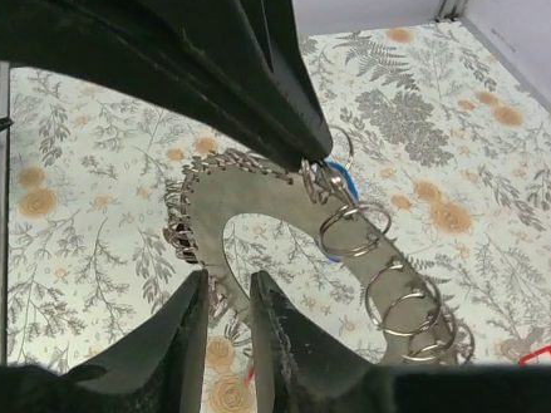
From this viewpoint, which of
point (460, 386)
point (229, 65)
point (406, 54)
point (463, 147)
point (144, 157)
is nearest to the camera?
point (460, 386)

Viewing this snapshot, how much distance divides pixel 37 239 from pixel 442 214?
17.16 inches

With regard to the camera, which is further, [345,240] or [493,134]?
[493,134]

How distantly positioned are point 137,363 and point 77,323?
39.1cm

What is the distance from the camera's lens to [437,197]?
57.9 centimetres

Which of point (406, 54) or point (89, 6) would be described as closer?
point (89, 6)

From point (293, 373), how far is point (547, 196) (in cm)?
61.4

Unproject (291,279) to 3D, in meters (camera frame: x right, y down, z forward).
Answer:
(0.015, 0.072, 0.485)

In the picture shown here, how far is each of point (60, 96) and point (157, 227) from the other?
256 millimetres

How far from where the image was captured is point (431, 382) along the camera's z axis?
0.113 ft

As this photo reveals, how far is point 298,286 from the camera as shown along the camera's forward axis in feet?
1.576

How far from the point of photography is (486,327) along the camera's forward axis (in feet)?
1.569

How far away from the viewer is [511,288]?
0.511 meters

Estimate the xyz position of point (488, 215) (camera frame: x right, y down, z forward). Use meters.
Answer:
(0.238, 0.010, 0.571)

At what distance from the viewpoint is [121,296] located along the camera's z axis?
44.9 cm

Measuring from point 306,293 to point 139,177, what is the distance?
22.7 cm

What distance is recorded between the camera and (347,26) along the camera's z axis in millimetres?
864

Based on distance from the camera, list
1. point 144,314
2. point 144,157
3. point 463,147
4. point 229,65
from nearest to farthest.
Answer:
point 229,65 → point 144,314 → point 144,157 → point 463,147

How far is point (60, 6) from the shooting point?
0.080 m

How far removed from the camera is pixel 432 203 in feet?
1.877

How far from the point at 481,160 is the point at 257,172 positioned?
0.523 m

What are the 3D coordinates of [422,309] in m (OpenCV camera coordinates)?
(0.046, 0.032, 0.158)
